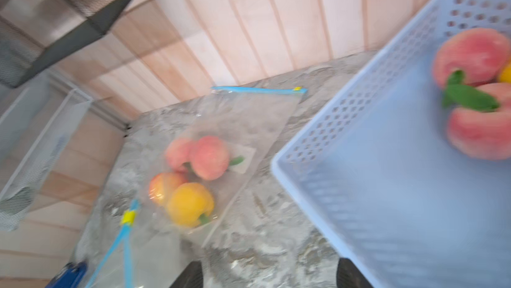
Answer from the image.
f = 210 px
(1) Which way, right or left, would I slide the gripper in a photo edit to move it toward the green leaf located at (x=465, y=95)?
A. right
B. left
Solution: A.
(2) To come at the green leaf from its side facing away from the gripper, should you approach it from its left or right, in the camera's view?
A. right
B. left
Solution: A.
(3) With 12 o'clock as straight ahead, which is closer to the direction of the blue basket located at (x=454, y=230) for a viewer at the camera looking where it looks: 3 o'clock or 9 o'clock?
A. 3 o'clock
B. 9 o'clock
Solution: A.
